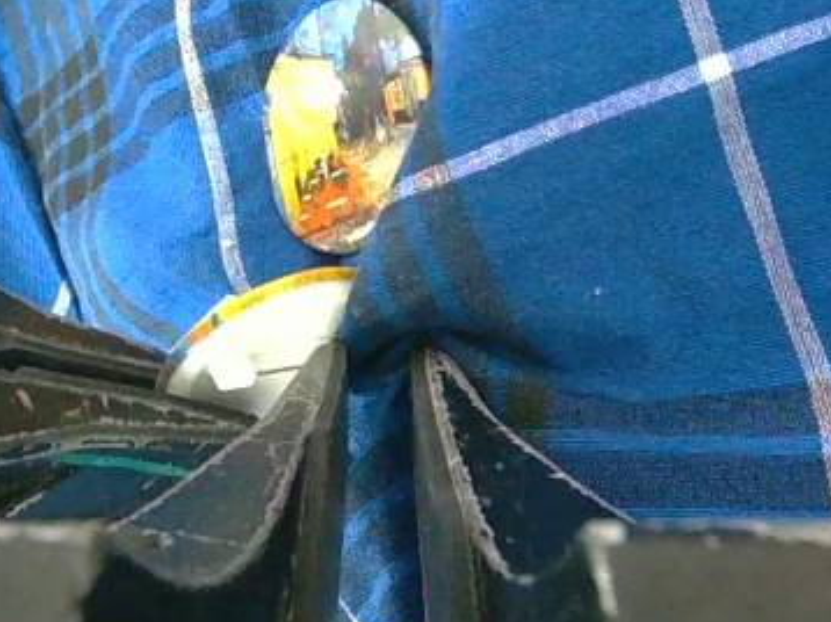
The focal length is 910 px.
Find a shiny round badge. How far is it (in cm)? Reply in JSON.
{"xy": [351, 77], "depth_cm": 15.6}
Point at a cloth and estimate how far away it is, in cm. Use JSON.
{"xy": [762, 214], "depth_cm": 11.4}
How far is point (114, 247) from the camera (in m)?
0.191
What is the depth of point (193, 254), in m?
0.175
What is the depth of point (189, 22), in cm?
17.9
